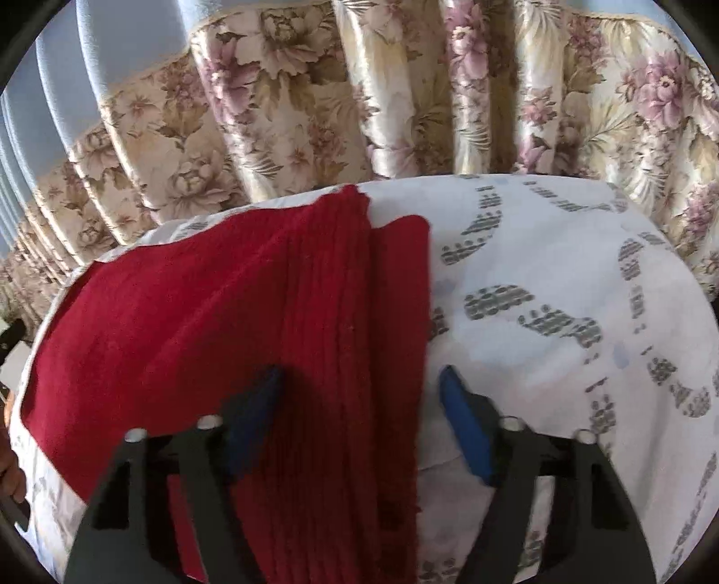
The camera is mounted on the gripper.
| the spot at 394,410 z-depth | 108 mm |
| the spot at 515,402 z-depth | 108 mm |
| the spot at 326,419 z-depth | 104 mm |
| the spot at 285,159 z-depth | 341 mm |
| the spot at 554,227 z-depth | 176 mm |
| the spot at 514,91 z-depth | 256 mm |
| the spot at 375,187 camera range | 253 mm |
